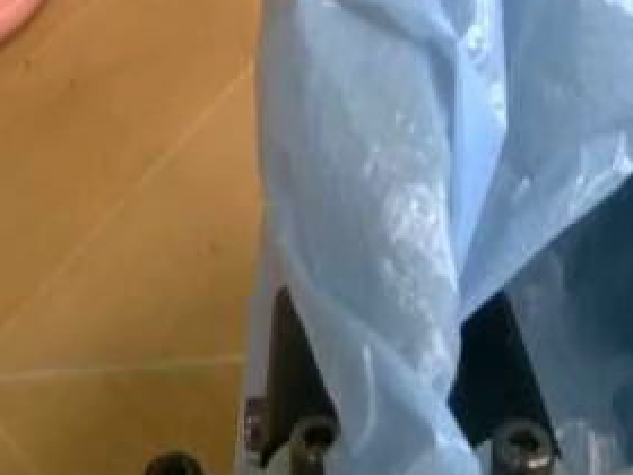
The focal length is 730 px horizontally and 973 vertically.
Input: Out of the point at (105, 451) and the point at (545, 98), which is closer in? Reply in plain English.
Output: The point at (545, 98) is closest.
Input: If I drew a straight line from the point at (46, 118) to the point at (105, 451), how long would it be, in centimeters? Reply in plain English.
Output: My estimate is 22.2 cm.
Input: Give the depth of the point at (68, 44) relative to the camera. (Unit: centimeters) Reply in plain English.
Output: The point at (68, 44) sits about 62.6 cm away.
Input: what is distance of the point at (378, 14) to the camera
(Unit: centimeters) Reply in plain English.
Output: It's about 9.7 cm away.
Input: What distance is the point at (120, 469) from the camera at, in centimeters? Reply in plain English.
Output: Depth: 47.7 cm.
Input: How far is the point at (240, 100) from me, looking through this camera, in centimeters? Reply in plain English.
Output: About 61.6 cm.
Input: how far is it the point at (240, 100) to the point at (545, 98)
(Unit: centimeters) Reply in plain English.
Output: roughly 51.5 cm
